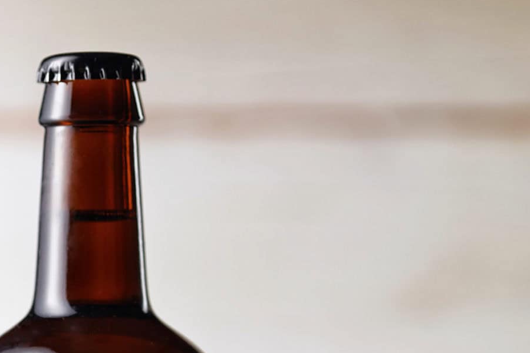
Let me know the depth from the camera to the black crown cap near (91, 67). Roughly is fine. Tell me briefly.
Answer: Estimated at 58 centimetres.
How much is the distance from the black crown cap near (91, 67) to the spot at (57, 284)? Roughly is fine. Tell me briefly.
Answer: The distance is about 6 centimetres.
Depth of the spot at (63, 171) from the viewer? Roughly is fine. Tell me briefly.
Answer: About 59 centimetres from the camera.
